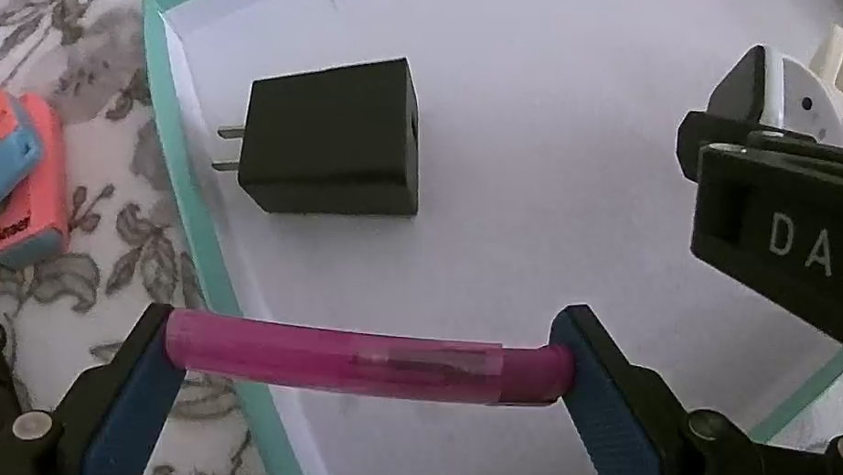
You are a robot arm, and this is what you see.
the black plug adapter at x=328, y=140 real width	5 centimetres
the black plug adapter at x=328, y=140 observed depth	16 centimetres
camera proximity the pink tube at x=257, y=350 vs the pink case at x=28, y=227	the pink tube
